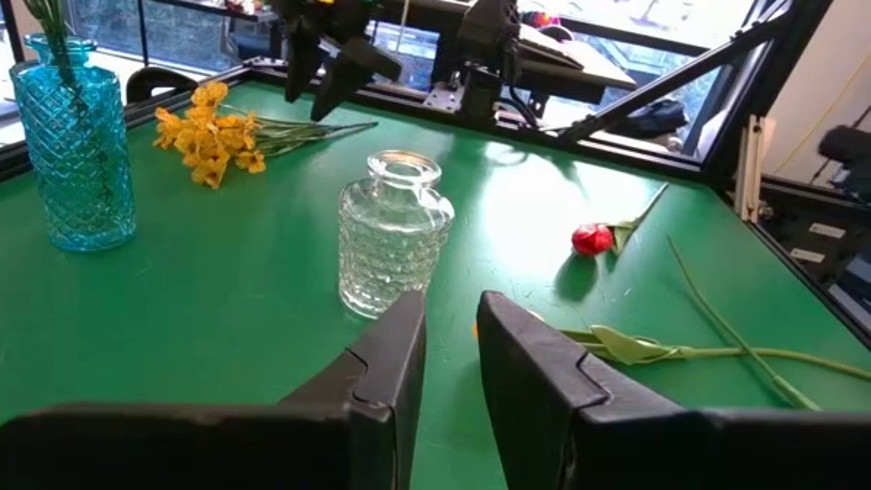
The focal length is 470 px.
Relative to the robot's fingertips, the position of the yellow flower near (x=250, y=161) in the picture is higher.
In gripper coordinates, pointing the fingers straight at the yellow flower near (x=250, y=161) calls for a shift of 177 mm left and 41 mm down.
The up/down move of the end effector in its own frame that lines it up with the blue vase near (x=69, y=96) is 37 mm up.
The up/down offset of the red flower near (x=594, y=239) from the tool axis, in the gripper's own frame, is 99 mm down.
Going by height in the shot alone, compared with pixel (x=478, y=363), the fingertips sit higher.
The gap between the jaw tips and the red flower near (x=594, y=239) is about 365 mm.
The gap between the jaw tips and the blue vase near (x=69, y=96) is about 293 mm.
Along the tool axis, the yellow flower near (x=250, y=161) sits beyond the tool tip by 391 mm.
